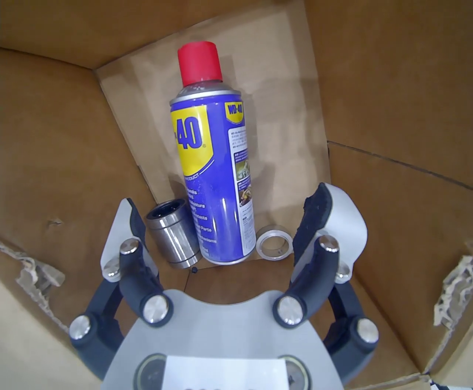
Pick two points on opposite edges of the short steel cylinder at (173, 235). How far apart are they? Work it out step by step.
True size ~ 8.1 cm
Opposite edges: (165, 202), (181, 268)
Size in the image = sqrt((181 - 165)**2 + (268 - 202)**2) = 68 px
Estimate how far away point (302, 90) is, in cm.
17.2
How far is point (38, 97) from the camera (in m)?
0.115
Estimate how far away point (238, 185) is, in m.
0.155
